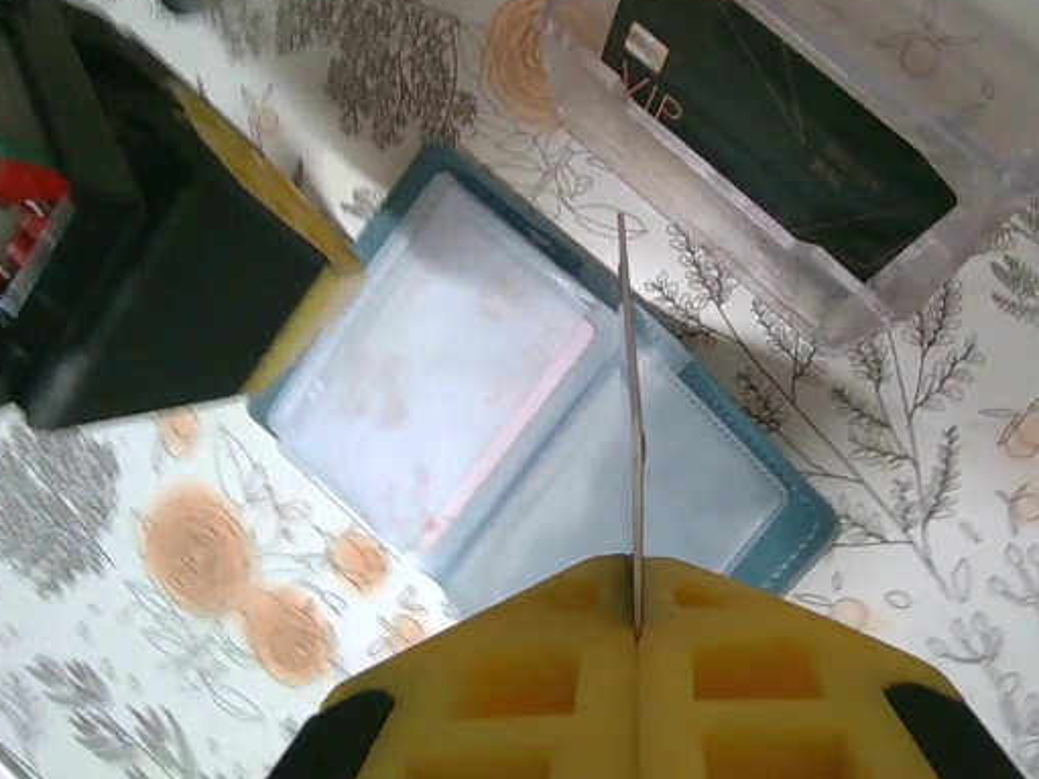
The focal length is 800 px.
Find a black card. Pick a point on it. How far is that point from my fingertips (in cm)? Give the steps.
Where the fingertips would meet: pixel (636, 596), depth ≈ 9.3 cm
Black card: pixel (816, 161), depth ≈ 16.8 cm
Forward = object depth − fingertip depth = 16.8 − 9.3 = 7.5 cm
Right of the fingertips ≈ 3.9 cm
Down from the fingertips ≈ -6.4 cm
Total distance = √(forward² + right² + down²) = √(7.5² + 3.9² + (-6.4)²) = 10.6 cm
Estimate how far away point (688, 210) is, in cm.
20.1
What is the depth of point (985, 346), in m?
0.201
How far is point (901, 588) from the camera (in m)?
0.210
